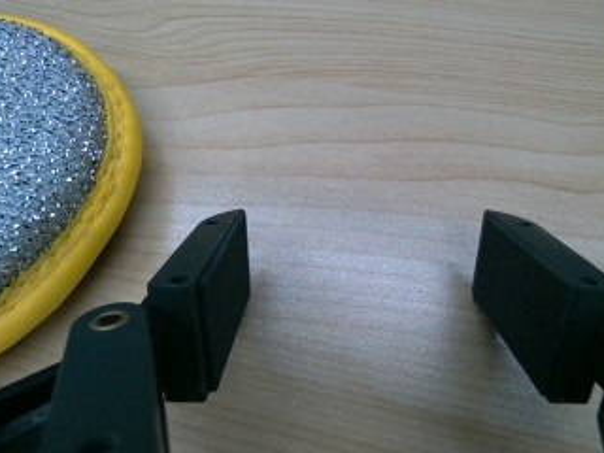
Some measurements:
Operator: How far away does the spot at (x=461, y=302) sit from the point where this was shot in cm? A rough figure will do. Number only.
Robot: 10
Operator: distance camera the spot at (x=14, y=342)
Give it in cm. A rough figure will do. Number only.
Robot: 10
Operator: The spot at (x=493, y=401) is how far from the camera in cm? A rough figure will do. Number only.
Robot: 9
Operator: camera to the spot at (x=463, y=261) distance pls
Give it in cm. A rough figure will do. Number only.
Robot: 11
